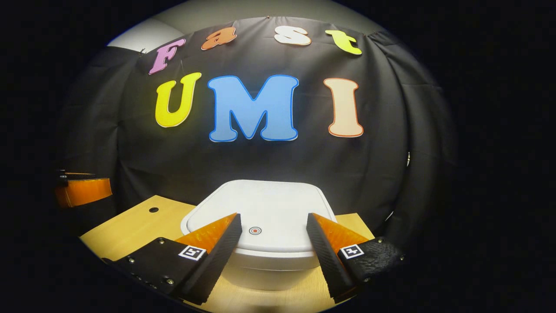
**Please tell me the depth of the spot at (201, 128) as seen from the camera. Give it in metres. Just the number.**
0.497

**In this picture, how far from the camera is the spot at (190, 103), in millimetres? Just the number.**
472

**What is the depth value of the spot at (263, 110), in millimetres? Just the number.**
480

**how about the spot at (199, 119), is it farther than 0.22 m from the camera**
yes

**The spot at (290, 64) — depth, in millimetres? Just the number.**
439

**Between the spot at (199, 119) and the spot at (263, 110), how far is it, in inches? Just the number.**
10.6

